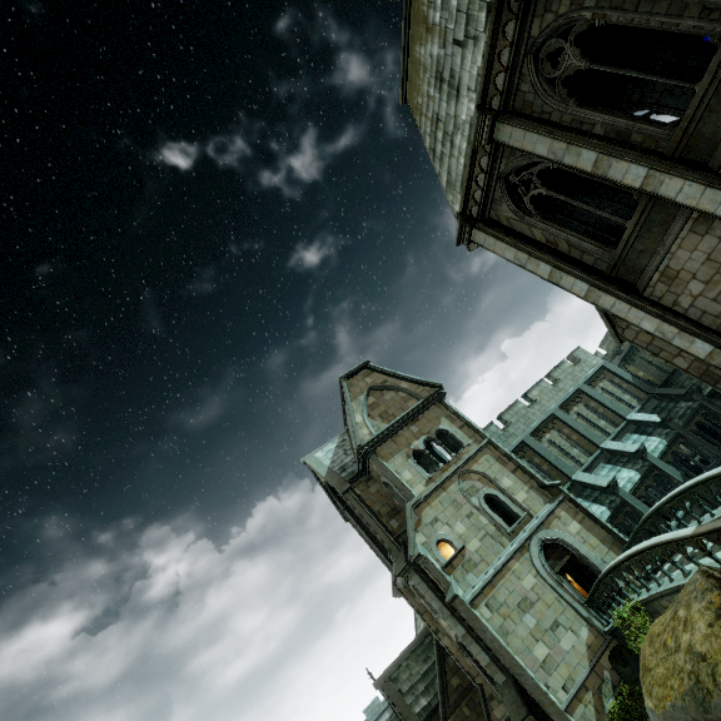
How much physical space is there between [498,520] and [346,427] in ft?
40.9

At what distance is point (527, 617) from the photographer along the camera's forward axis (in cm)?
1613

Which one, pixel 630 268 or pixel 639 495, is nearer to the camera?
pixel 630 268

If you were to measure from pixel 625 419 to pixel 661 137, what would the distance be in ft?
69.3

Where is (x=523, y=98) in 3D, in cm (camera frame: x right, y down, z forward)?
(471, -745, 1163)

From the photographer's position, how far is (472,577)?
1743 centimetres

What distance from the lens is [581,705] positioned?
14.2 metres

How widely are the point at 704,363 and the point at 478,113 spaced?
372 inches

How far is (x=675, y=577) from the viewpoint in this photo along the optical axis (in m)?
11.8

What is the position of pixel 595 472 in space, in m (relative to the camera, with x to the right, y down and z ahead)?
(13.98, 6.69, 23.20)

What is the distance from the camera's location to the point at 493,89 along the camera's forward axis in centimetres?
1179

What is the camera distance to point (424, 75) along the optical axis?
15576 mm

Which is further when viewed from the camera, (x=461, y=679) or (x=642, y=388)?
(x=642, y=388)

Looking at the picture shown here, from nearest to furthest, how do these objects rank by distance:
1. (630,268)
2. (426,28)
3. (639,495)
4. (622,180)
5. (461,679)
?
1. (622,180)
2. (630,268)
3. (426,28)
4. (639,495)
5. (461,679)

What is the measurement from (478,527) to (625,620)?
6362 mm

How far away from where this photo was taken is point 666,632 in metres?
5.41

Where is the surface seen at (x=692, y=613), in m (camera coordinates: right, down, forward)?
(4.24, 3.23, 4.89)

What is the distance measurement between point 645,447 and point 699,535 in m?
14.0

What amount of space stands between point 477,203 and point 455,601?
52.4 ft

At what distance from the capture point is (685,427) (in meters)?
23.7

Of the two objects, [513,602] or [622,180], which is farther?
[513,602]

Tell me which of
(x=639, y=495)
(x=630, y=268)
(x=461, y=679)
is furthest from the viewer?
(x=461, y=679)

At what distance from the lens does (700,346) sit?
10.3 meters
